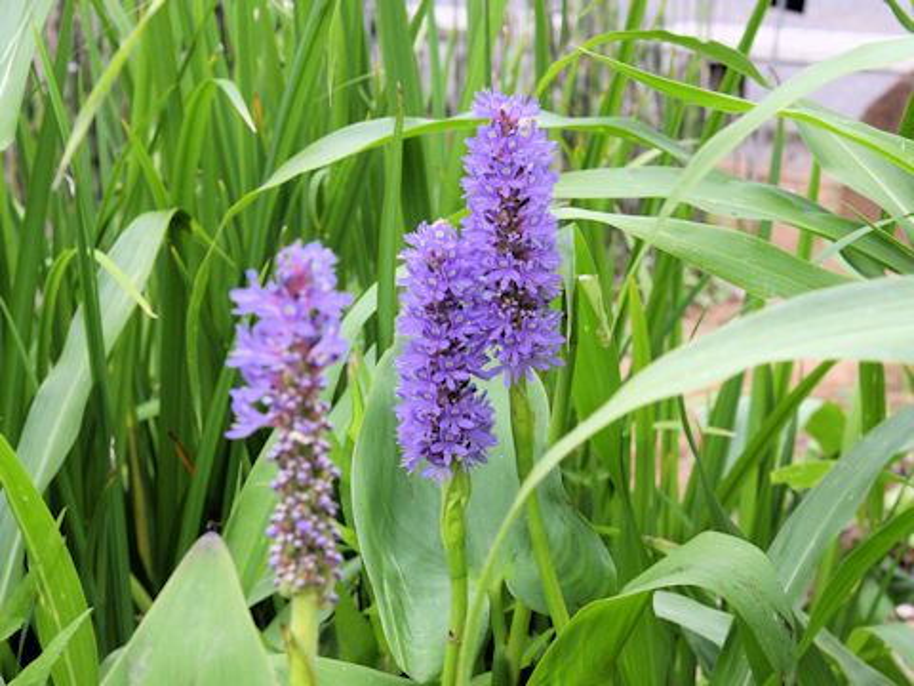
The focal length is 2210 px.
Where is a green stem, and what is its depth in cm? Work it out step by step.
Location: (532, 504)
Edge pixels: (515, 383), (558, 631)
Apparent size = sqrt((558 - 515)^2 + (631 - 383)^2) = 252 px
Actual size: about 8.4 cm
Distance from the camera = focal length * actual size / apparent size = 2210 * 8.4 / 252 = 73.7 cm
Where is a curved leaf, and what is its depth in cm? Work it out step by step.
Location: (720, 254)
Edge pixels: (553, 212), (842, 281)
Apparent size = sqrt((842 - 553)^2 + (281 - 212)^2) = 297 px
Actual size: about 11.1 cm
Distance from the camera = focal length * actual size / apparent size = 2210 * 11.1 / 297 = 82.6 cm
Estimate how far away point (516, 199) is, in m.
0.705
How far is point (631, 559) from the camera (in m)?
0.891
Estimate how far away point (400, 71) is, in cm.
95.5
